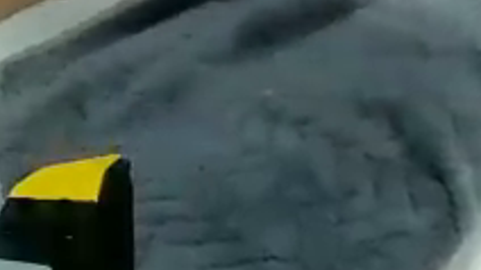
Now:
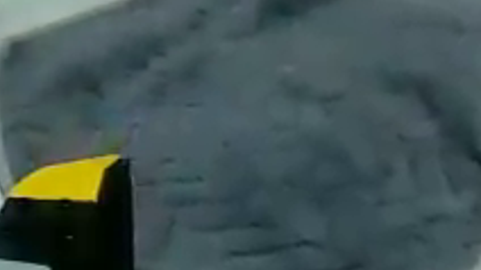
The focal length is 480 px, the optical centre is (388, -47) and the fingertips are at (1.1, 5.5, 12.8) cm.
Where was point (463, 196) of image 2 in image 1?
[424, 213]
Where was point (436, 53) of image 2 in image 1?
[404, 76]
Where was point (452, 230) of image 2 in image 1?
[411, 245]
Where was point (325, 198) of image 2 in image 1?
[294, 215]
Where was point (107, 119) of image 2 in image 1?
[92, 140]
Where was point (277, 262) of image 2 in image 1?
out of view
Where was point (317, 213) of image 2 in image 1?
[285, 229]
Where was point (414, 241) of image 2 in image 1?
[374, 256]
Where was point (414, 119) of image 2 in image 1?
[380, 139]
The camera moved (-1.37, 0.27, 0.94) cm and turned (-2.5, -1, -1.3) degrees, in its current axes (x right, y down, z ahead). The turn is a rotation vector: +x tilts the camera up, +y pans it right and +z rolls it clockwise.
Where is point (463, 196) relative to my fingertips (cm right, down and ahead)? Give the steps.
Same point in image 1: (424, 213)
Lens distortion: too large to triangulate
Estimated depth ≈ 17.1 cm
Right of the camera ≈ 3.0 cm
Down from the camera ≈ 9.6 cm
From the fingertips = (right, down, depth) - fingertips = (3.0, 9.6, 17.1) - (1.1, 5.5, 12.8) = (1.9, 4.1, 4.3) cm
Between the fingers? no
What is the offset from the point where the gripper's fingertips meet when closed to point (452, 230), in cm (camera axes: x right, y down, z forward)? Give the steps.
Same point in image 1: (411, 245)
Lens distortion: too large to triangulate
Estimated depth ≈ 15.4 cm
Right of the camera ≈ 2.3 cm
Down from the camera ≈ 10.2 cm
From the fingertips = (right, down, depth) - fingertips = (2.3, 10.2, 15.4) - (1.1, 5.5, 12.8) = (1.2, 4.7, 2.6) cm
Between the fingers? no
